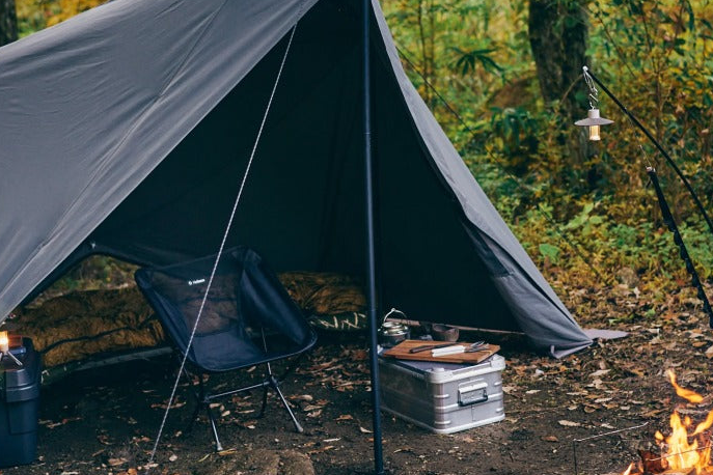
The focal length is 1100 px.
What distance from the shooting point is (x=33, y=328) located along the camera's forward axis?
589 centimetres

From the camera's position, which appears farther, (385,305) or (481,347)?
(385,305)

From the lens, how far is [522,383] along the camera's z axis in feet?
18.1

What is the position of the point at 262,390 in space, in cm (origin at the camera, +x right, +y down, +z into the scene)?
(-51, 82, 589)

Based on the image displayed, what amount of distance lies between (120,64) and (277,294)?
1401 millimetres

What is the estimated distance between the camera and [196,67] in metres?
4.48

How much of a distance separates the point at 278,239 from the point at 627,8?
9.95ft

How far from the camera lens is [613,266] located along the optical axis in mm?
6950

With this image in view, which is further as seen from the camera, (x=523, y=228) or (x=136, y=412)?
(x=523, y=228)

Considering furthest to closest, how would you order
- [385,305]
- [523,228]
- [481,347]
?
1. [523,228]
2. [385,305]
3. [481,347]

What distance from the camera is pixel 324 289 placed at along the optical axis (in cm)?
636

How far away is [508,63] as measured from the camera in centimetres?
994

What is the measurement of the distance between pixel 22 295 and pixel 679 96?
16.5 feet

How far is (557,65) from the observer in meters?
7.89

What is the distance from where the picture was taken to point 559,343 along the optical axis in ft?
18.6

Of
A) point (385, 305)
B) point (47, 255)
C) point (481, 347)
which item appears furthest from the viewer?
point (385, 305)

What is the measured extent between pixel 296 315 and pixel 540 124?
3424 mm

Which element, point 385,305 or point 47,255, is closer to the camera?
point 47,255

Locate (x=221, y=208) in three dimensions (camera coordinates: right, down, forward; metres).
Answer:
(-0.79, -0.17, 6.42)

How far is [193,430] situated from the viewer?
521 cm

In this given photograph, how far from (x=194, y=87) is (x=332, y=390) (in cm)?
191

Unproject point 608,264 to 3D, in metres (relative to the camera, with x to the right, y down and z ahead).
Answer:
(1.58, 0.17, 6.96)

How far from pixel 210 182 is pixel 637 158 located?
10.1 ft
